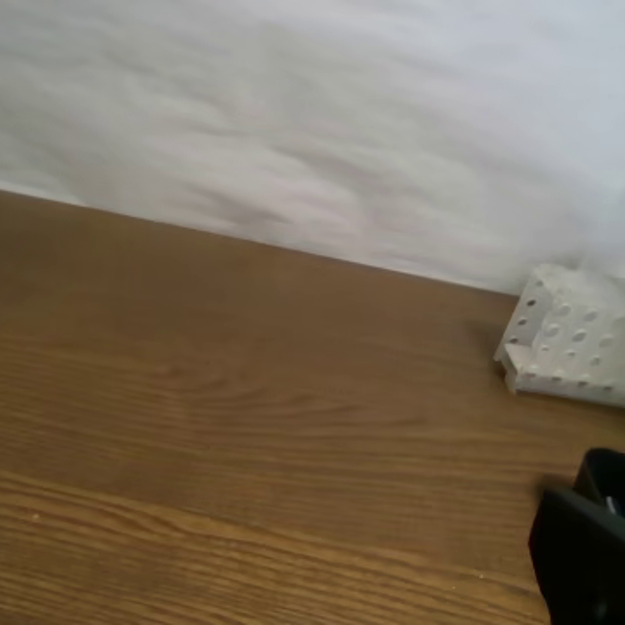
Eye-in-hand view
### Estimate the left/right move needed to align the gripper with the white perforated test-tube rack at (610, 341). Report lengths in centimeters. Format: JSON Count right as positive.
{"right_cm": 25.9}

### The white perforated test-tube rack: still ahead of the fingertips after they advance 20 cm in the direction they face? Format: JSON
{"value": true}

